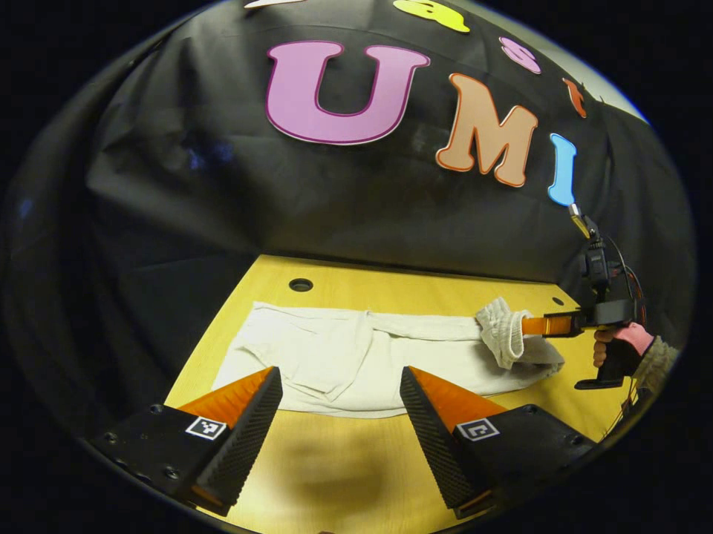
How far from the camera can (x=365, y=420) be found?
216 mm

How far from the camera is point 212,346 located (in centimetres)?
27.0

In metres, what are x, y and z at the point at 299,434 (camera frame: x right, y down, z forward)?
(-0.056, 0.200, 0.184)

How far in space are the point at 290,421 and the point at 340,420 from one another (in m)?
0.06

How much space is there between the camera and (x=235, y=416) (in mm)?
76

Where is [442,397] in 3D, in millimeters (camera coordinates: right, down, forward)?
(44, 73, 96)

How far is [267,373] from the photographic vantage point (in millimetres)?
122

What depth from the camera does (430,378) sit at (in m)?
0.12

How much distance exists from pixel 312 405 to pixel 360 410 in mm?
56

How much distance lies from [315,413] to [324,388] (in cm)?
4.0

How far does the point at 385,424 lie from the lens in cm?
21.3

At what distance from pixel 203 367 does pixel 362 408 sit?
0.21 m

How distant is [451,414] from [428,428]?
0.01 m

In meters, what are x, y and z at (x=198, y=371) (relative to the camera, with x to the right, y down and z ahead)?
(-0.197, 0.149, 0.223)

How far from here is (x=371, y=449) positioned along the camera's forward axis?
18.1 cm

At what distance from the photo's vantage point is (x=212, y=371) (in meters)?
0.23

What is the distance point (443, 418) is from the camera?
0.260 feet
